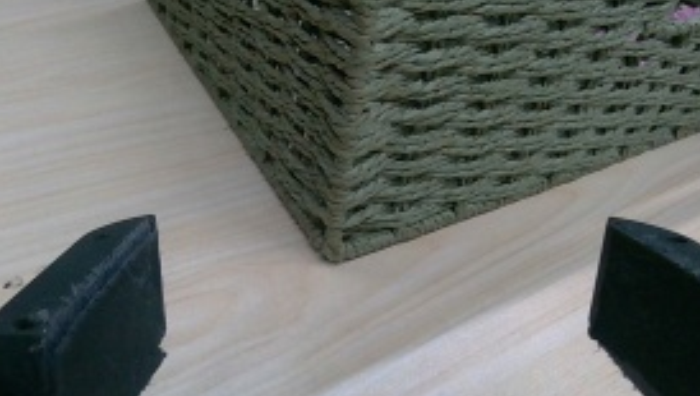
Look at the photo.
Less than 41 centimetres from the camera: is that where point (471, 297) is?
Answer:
Yep
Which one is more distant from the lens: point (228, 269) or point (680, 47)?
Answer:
Looking at point (228, 269) and point (680, 47), the one further back is point (680, 47).
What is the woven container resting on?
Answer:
A light wooden surface
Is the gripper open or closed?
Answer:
Open
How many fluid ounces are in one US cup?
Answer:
8 fluid ounces
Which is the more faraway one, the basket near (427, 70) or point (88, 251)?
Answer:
For the basket near (427, 70) versus point (88, 251), the deeper object is the basket near (427, 70).
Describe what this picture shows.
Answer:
The corner of a green woven basket sits on a pale wooden surface, with two black gripper fingers at the lower left and right edges.
